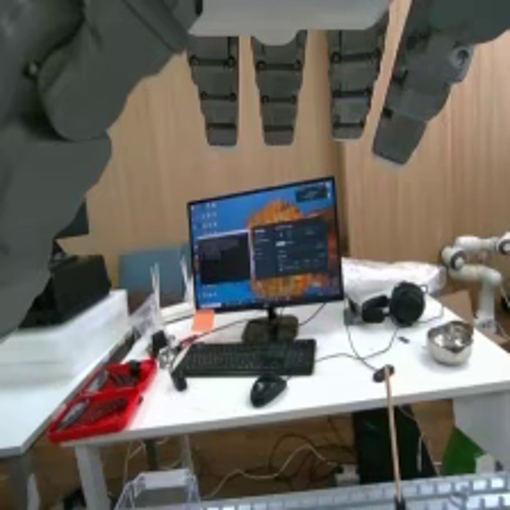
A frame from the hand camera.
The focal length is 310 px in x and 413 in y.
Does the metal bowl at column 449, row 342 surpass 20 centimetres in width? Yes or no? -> no
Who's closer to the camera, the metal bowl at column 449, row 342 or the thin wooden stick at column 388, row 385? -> thin wooden stick
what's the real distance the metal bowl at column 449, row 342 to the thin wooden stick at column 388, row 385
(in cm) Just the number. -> 56.0
